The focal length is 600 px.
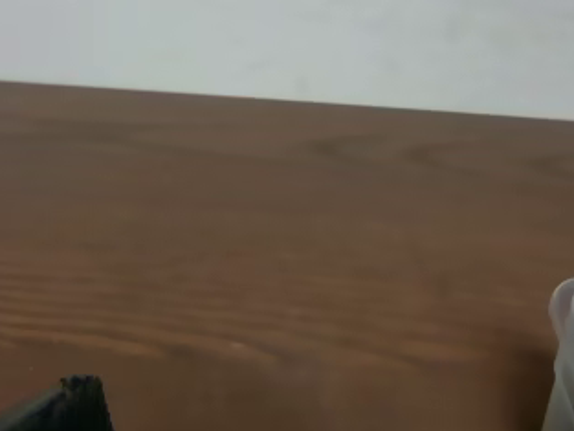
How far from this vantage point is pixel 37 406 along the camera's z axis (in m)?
0.091

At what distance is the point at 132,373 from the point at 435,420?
6.25 inches

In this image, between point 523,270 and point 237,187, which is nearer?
point 523,270

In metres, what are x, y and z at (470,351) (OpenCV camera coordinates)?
(0.106, 0.078, 0.333)

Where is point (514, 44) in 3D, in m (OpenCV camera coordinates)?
(0.223, -0.168, 0.554)

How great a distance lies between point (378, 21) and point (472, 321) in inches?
12.87

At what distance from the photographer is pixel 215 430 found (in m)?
0.298

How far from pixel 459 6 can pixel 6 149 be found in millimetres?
419

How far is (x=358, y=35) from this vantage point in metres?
0.571

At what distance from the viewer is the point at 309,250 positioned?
41.4 centimetres

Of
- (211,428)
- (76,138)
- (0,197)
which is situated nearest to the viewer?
(211,428)

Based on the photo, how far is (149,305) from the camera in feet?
1.220

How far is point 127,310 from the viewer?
0.369m

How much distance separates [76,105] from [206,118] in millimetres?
129

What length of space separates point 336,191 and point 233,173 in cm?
8.7

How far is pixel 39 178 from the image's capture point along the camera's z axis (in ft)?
1.621

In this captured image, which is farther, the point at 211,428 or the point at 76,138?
the point at 76,138

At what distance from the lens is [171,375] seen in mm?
327

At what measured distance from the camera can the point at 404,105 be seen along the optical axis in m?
0.605

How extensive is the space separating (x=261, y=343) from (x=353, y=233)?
0.398 ft

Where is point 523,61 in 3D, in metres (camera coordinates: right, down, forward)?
(0.236, -0.154, 0.561)

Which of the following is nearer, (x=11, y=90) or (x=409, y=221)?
(x=409, y=221)

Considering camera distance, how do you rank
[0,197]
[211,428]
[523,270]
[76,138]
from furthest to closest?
1. [76,138]
2. [0,197]
3. [523,270]
4. [211,428]
